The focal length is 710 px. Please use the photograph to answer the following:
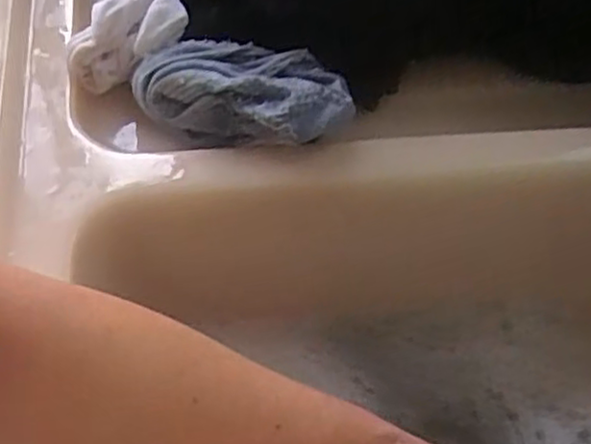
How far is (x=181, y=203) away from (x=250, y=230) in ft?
0.158

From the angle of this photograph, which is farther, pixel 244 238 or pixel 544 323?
pixel 544 323

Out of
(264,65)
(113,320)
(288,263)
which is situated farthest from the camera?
(288,263)

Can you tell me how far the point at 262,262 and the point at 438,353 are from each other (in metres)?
0.131

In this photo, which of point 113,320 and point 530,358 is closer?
point 113,320

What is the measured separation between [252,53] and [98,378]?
219 millimetres

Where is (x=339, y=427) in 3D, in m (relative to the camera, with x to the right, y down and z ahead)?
(0.020, 0.092, 0.317)

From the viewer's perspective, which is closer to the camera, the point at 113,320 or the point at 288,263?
the point at 113,320

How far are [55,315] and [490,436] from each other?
0.297 metres

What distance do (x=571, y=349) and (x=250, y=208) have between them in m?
0.224

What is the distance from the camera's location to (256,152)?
40.6 centimetres

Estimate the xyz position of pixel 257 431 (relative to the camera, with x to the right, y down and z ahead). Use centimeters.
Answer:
(-1.6, 8.9, 29.5)

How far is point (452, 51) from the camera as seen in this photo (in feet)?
1.534

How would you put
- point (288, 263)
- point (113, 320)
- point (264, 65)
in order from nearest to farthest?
point (113, 320)
point (264, 65)
point (288, 263)

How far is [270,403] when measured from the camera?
0.299 meters

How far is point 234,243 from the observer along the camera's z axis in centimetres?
42.3

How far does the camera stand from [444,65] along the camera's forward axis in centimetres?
46.7

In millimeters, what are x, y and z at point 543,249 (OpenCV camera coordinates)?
(150, 18, 460)

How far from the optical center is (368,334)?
1.551 feet

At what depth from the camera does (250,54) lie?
0.406 meters

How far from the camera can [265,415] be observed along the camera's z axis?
0.297 m

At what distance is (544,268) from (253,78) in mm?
219

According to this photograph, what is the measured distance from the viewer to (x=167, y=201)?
1.279 ft
